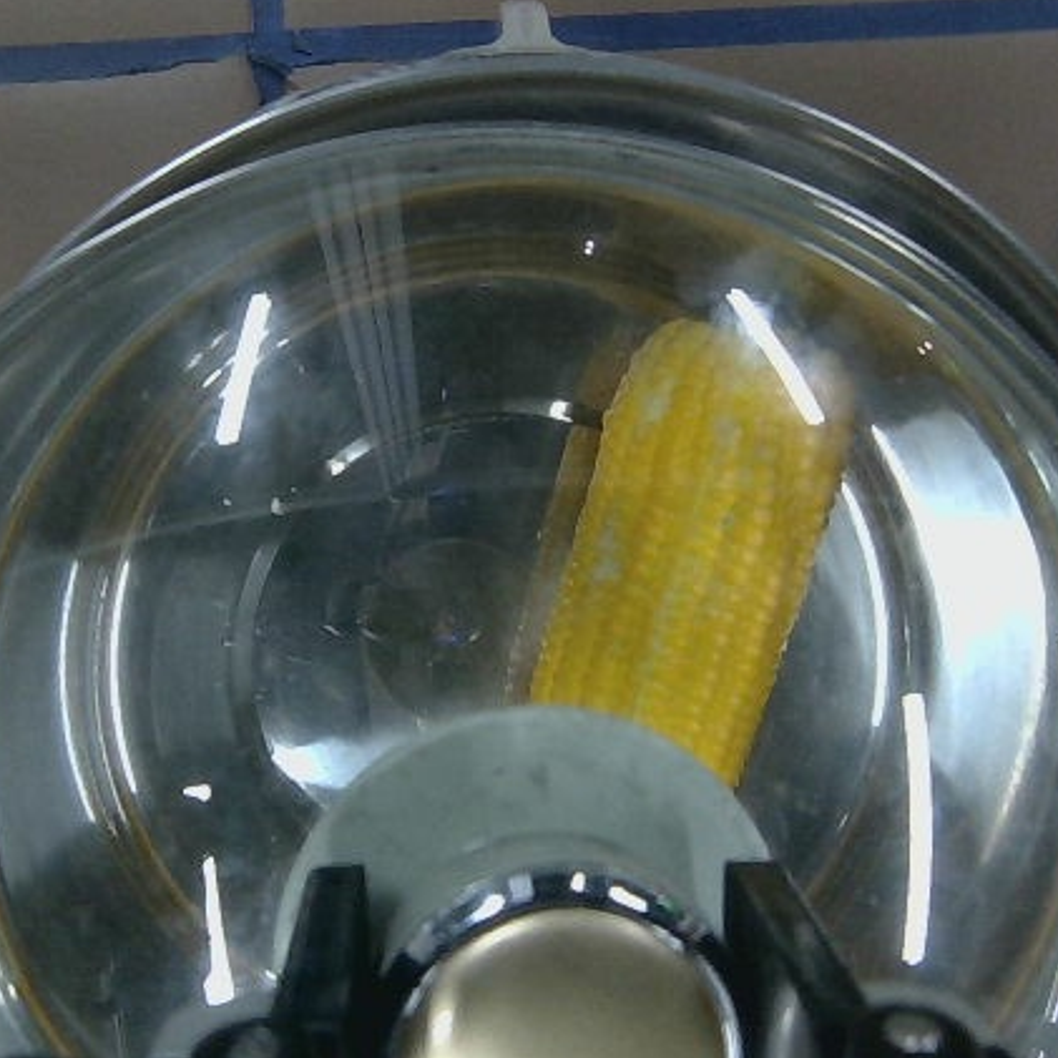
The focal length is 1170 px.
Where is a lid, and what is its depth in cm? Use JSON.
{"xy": [219, 516], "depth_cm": 26.8}
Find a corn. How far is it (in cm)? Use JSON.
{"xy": [717, 473], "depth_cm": 23.6}
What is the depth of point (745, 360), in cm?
23.3
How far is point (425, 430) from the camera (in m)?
0.279
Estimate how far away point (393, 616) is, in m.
0.297
